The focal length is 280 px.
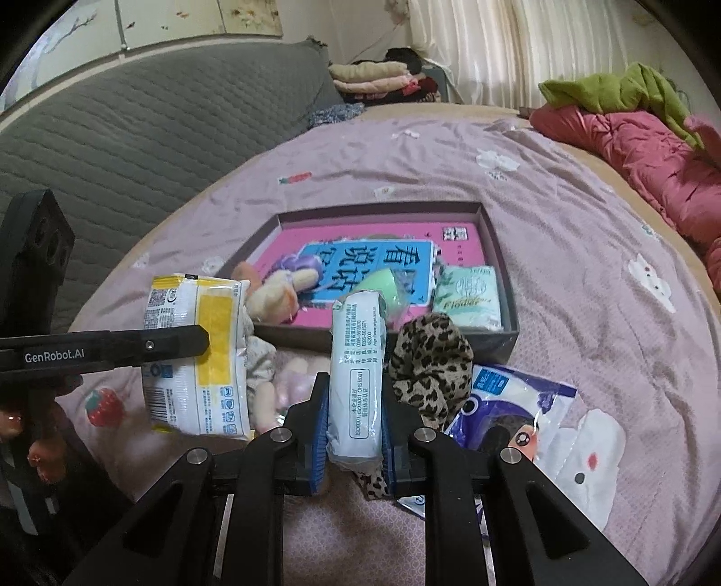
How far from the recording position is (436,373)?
148mm

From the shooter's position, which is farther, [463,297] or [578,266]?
[578,266]

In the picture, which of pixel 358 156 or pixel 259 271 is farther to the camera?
pixel 358 156

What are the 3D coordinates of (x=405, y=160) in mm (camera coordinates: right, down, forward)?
(102, -308, 513)

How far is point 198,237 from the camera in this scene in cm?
44.7

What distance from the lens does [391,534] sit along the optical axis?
124 millimetres

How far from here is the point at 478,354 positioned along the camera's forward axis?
0.602ft

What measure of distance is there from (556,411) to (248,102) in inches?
48.83

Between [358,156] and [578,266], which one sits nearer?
[578,266]

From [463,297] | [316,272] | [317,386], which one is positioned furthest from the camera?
[316,272]

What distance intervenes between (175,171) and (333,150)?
0.47 m

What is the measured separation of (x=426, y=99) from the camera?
4.717ft

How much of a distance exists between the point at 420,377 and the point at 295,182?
0.53 metres

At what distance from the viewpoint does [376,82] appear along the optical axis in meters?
1.35

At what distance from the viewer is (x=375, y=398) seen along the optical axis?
96 mm

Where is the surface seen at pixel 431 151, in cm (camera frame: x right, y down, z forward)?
(17.0, -35.2, 53.5)

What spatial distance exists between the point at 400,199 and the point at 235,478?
0.41 metres

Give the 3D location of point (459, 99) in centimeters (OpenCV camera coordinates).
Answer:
(97.7, -197.4, 193.3)

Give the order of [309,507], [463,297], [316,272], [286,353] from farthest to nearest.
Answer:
[316,272] > [286,353] > [463,297] > [309,507]

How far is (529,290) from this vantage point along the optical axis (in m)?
0.23

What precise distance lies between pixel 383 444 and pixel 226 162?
989mm

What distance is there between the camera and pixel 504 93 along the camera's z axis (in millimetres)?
1717

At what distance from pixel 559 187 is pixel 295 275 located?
1.581 feet
